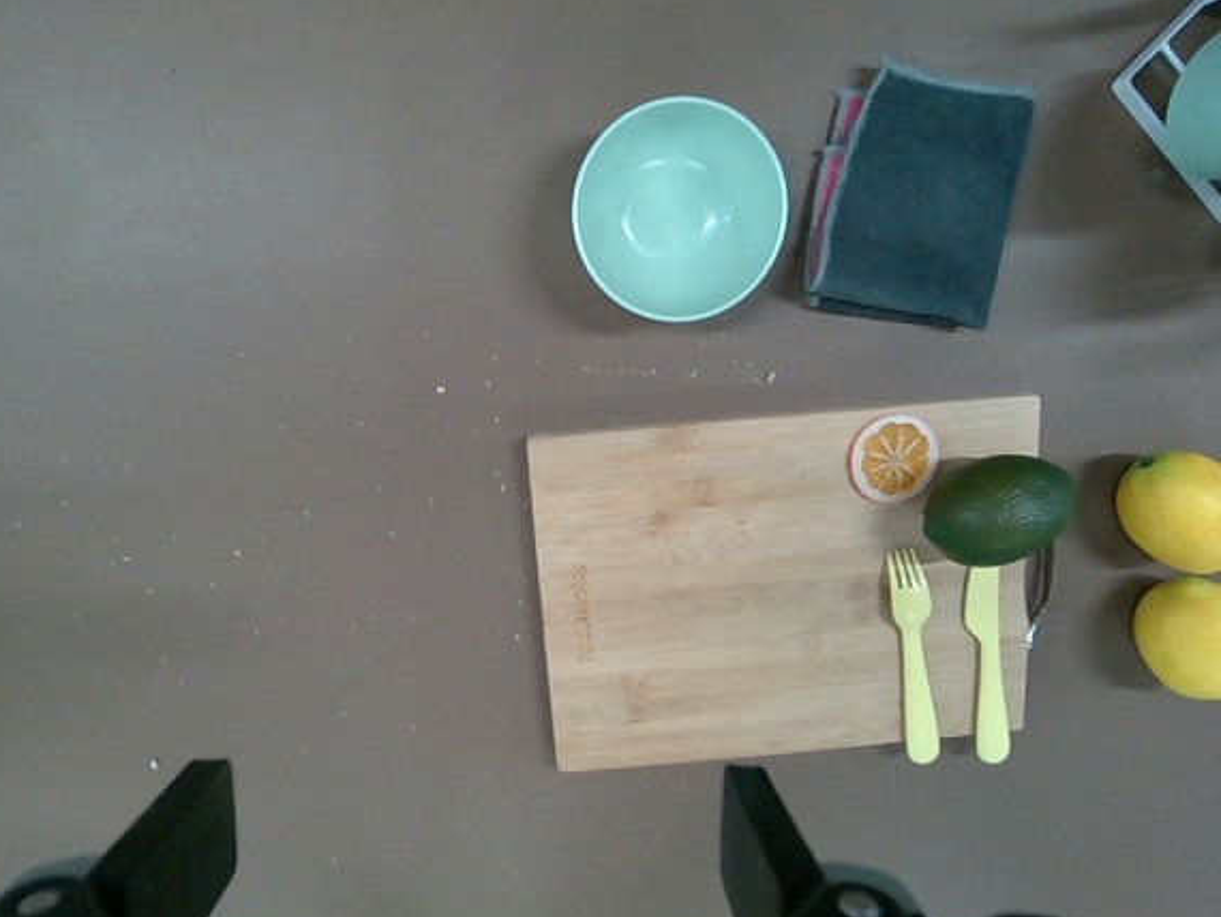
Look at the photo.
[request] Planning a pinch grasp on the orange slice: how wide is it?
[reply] Close to 6 centimeters.
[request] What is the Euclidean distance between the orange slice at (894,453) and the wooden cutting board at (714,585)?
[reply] My estimate is 14 centimeters.
